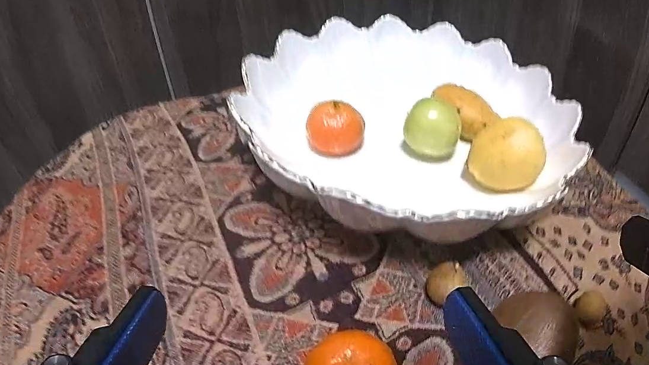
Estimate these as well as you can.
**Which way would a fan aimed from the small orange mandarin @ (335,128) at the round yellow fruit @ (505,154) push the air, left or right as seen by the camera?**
right

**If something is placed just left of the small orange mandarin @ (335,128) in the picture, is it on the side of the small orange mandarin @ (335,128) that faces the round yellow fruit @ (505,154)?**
no

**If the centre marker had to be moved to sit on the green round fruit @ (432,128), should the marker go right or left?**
right

